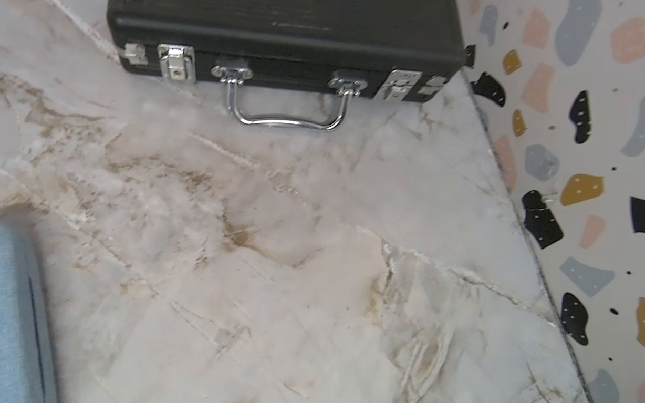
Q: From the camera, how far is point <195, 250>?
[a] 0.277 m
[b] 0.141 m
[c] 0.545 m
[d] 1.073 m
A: [a]
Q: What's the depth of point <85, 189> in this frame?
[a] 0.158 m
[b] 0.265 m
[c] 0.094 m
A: [b]
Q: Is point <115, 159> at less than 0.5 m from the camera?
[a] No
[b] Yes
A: [b]
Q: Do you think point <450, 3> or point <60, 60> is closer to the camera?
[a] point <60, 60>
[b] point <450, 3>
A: [a]
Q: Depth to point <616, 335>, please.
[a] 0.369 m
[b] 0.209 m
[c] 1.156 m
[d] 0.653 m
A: [a]
